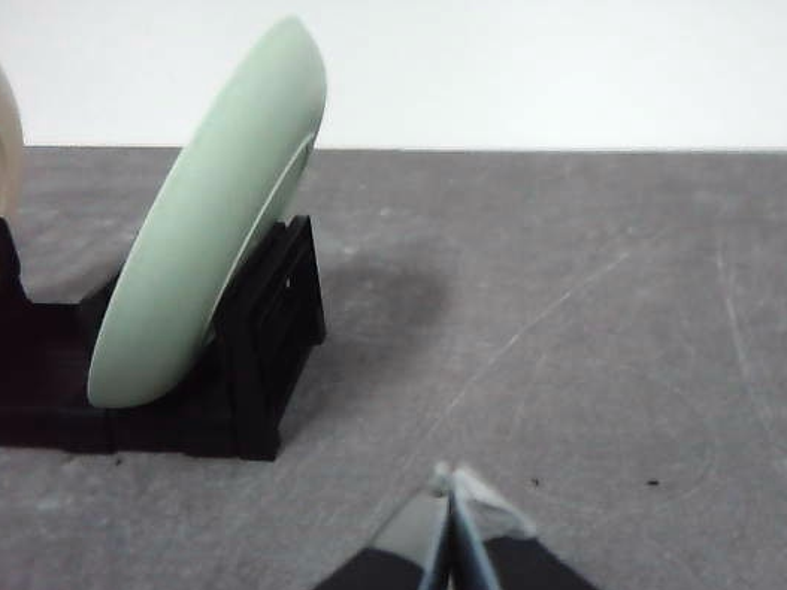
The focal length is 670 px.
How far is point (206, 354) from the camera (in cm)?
31.2
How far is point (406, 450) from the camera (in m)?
0.327
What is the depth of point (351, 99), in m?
0.728
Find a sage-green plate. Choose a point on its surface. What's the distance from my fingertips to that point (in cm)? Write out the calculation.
Where the fingertips would meet: pixel (451, 486), depth ≈ 13.4 cm
Sage-green plate: pixel (209, 209), depth ≈ 23.7 cm
Forward = object depth - fingertip depth = 23.7 - 13.4 = 10.3 cm
Right of the fingertips ≈ -8.5 cm
Down from the fingertips ≈ -7.7 cm
Straight-line distance = sqrt(forward^2 + right^2 + down^2) = sqrt(10.3^2 + (-8.5)^2 + (-7.7)^2) = 15.4 cm
